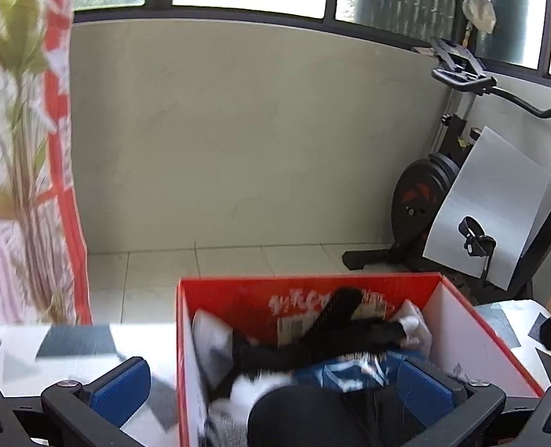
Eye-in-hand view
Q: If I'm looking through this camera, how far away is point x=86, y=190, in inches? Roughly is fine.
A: Looks like 58 in.
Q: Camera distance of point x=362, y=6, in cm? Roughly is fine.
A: Its depth is about 158 cm.
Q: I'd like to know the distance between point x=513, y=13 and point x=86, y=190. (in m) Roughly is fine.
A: Just about 2.11 m.
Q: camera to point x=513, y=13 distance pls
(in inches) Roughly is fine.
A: Point x=513, y=13 sits about 55 in away.
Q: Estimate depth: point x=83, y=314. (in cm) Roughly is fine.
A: 77 cm or so.
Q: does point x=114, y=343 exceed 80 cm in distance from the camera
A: No.
